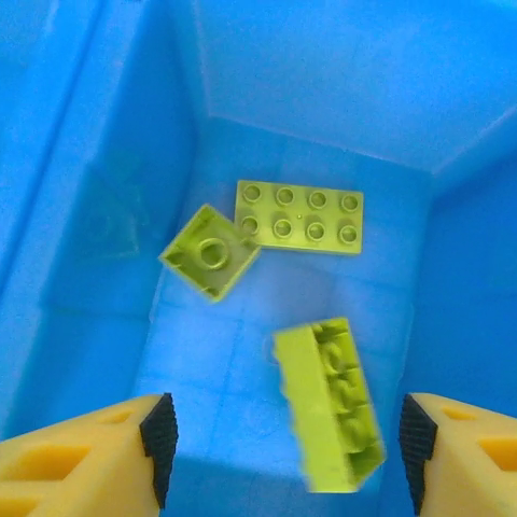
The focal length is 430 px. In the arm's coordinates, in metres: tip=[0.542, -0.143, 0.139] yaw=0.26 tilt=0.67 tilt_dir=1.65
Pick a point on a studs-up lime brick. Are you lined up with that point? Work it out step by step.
Studs-up lime brick: pixel (325, 388)
Where the gripper would land if lowered straight down: (254, 378)
Error right in the picture ≈ 0.025 m
Error up in the picture ≈ 0.000 m
Picture right, in the arm's axes = (cos(yaw), sin(yaw)) = (cos(0.26), sin(0.26)) = (0.966, 0.257)
Picture up, in the arm's axes = (-sin(yaw), cos(yaw)) = (-0.257, 0.966)
Move = error right · picture right + error up · picture up = 0.025 · (0.966, 0.257) + 0.000 · (-0.257, 0.966) = (0.024, 0.006) m
Target = tip + move = (0.542, -0.143) + (0.024, 0.006) = (0.566, -0.137) m
Length of the move = √(0.024² + 0.006²) = 0.025 m
Lined up (within 0.02 m)? 0.025 ≥ 0.02, so no
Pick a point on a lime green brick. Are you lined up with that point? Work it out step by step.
Lime green brick: pixel (210, 253)
Where the gripper would land if lowered straight down: (254, 378)
Error right in the picture ≈ -0.021 m
Error up in the picture ≈ 0.056 m
Picture right, in the arm's axes = (cos(yaw), sin(yaw)) = (cos(0.26), sin(0.26)) = (0.966, 0.257)
Picture up, in the arm's axes = (-sin(yaw), cos(yaw)) = (-0.257, 0.966)
Move = error right · picture right + error up · picture up = -0.021 · (0.966, 0.257) + 0.056 · (-0.257, 0.966) = (-0.035, 0.049) m
Target = tip + move = (0.542, -0.143) + (-0.035, 0.049) = (0.507, -0.094) m
Length of the move = √((-0.035)² + 0.049²) = 0.060 m
Lined up (within 0.02 m)? 0.060 ≥ 0.02, so no
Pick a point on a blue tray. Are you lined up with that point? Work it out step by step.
Blue tray: pixel (459, 112)
Where the gripper would land if lowered straight down: (254, 378)
Error right in the picture ≈ 0.079 m
Error up in the picture ≈ 0.108 m
Picture right, in the arm's axes = (cos(yaw), sin(yaw)) = (cos(0.26), sin(0.26)) = (0.966, 0.257)
Picture up, in the arm's axes = (-sin(yaw), cos(yaw)) = (-0.257, 0.966)
Move = error right · picture right + error up · picture up = 0.079 · (0.966, 0.257) + 0.108 · (-0.257, 0.966) = (0.049, 0.125) m
Target = tip + move = (0.542, -0.143) + (0.049, 0.125) = (0.591, -0.018) m
Length of the move = √(0.049² + 0.125²) = 0.134 m
Lined up (within 0.02 m)? 0.134 ≥ 0.02, so no
